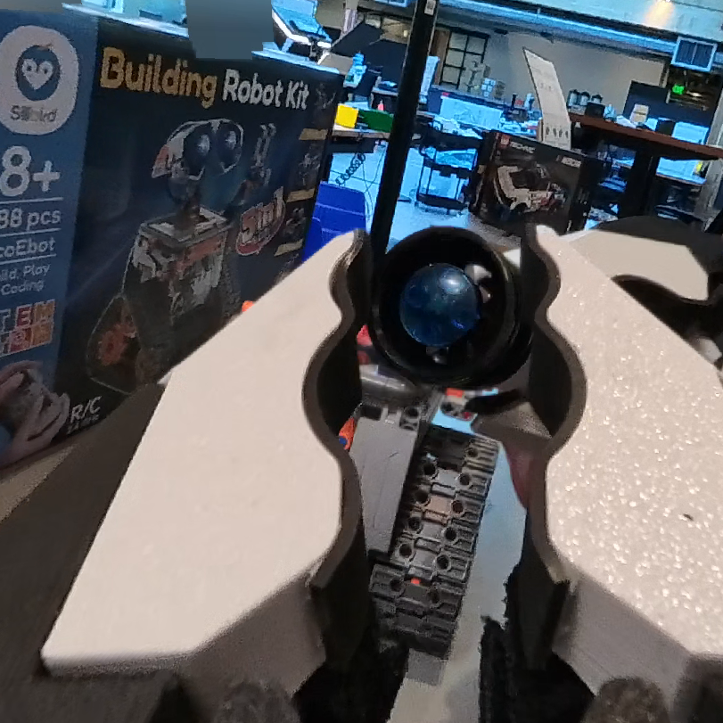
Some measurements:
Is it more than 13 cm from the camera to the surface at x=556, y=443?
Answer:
Nope.
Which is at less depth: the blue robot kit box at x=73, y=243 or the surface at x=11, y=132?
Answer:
surface at x=11, y=132
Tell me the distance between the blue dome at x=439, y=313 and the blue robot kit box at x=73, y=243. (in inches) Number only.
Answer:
11.0
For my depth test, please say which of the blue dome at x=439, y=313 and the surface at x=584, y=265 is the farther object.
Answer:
blue dome at x=439, y=313
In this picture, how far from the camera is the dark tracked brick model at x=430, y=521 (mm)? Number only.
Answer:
309
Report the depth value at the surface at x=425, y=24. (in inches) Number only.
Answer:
60.5
